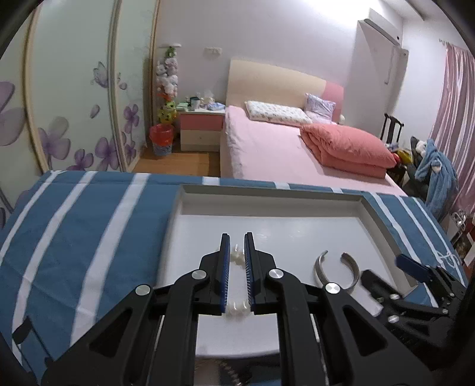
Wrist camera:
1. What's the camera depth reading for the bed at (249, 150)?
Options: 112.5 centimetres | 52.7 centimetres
112.5 centimetres
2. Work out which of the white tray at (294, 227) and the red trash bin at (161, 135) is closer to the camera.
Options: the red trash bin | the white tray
the white tray
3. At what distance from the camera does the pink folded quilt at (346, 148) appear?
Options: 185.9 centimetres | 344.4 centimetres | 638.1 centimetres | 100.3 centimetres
100.3 centimetres
